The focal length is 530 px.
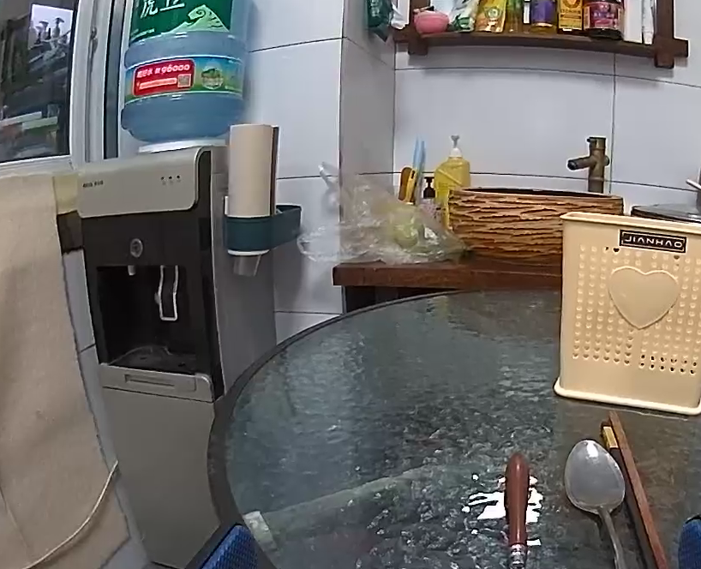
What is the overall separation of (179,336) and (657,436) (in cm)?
86.8

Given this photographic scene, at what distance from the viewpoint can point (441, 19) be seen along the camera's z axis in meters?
1.236

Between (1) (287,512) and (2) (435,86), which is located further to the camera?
(2) (435,86)

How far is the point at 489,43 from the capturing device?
1270 millimetres

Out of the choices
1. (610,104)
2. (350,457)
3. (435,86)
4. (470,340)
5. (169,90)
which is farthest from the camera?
(435,86)

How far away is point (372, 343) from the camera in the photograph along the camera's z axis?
0.594 meters

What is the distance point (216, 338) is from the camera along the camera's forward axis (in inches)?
37.97

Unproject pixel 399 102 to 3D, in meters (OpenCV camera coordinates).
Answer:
(0.117, -0.511, 1.411)

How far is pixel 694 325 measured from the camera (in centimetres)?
34.7

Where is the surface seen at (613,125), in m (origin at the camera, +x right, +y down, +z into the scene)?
(0.665, -0.448, 1.231)

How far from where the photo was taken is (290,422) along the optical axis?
0.412m

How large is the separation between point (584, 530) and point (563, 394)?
0.182 m

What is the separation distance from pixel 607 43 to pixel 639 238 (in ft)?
3.409

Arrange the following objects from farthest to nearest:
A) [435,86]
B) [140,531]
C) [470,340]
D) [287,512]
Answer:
1. [435,86]
2. [140,531]
3. [470,340]
4. [287,512]

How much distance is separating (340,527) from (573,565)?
0.132 metres

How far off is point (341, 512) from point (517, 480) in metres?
0.107

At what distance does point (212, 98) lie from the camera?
958mm

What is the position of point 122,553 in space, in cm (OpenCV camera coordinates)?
(-58.1, 59.7, 106.1)

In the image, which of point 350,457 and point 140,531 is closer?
point 350,457

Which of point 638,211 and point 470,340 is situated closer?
point 470,340

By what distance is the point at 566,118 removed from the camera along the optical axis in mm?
1271

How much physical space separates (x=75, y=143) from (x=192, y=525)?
872mm

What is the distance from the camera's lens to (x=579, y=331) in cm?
40.1
